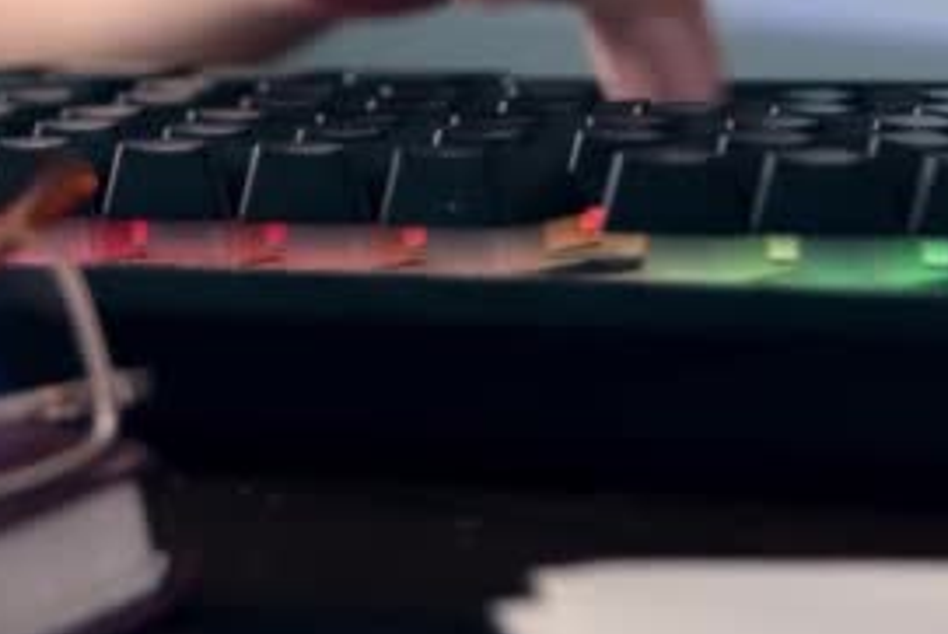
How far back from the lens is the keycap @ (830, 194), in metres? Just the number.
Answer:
0.461
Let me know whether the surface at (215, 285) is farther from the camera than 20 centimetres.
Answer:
yes
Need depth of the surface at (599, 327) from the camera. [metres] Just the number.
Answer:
0.456
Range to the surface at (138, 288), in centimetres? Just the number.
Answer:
47.1
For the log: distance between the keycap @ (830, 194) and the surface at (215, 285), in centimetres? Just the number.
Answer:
7.3
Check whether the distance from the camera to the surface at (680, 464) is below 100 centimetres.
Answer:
yes
